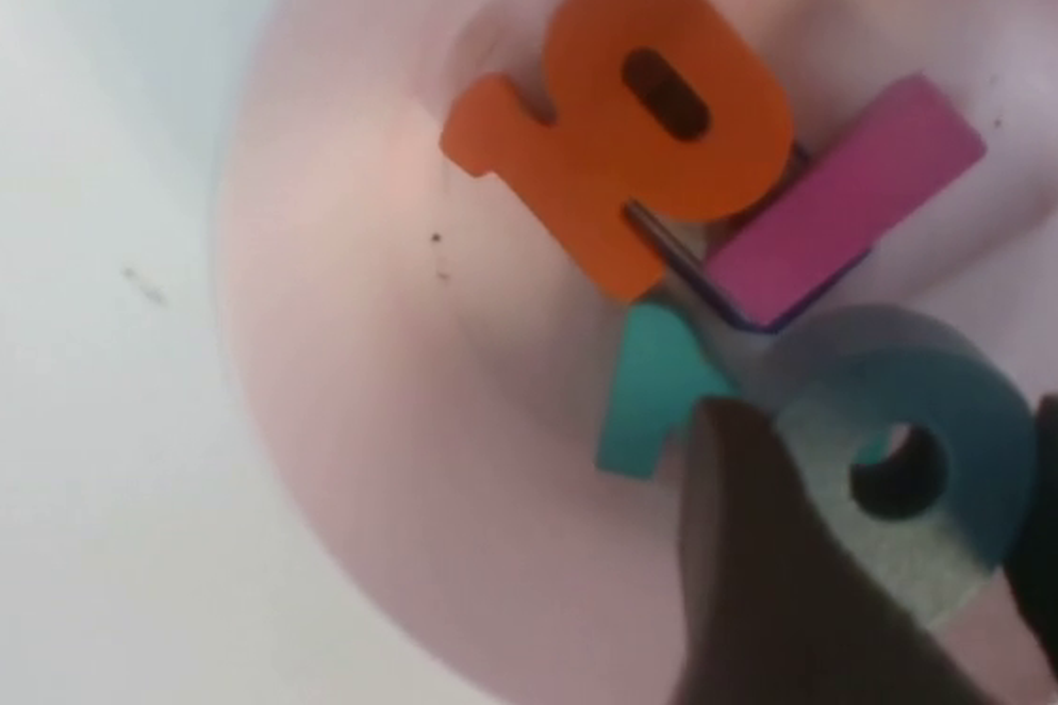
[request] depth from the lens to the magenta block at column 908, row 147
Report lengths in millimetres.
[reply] Approx. 143 millimetres
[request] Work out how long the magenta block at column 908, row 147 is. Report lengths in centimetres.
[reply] Approx. 4 centimetres
